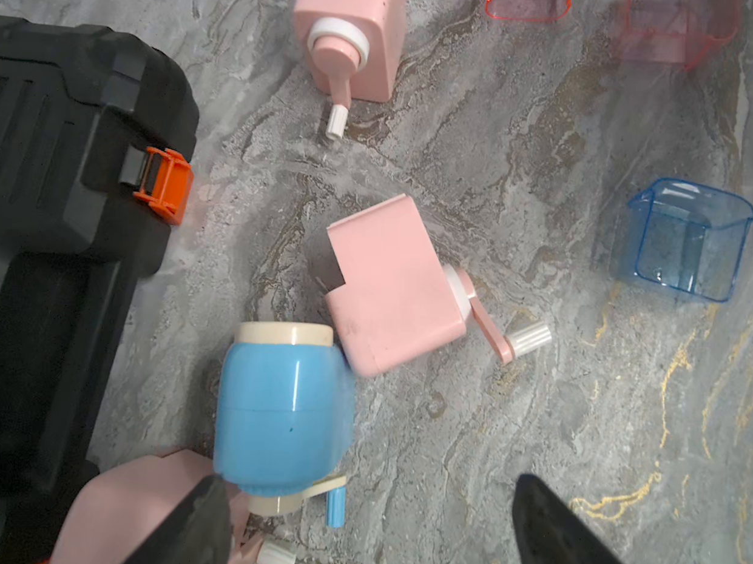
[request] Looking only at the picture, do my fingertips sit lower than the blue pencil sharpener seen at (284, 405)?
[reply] Yep.
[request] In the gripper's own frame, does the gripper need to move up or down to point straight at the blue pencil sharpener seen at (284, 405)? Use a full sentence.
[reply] In gripper coordinates, the vertical direction toward the blue pencil sharpener seen at (284, 405) is down.
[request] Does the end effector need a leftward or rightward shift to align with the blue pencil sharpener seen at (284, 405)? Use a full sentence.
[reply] To bring the tool in line with the blue pencil sharpener seen at (284, 405), nudge it left.
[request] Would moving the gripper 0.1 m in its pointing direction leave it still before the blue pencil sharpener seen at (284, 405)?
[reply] nope
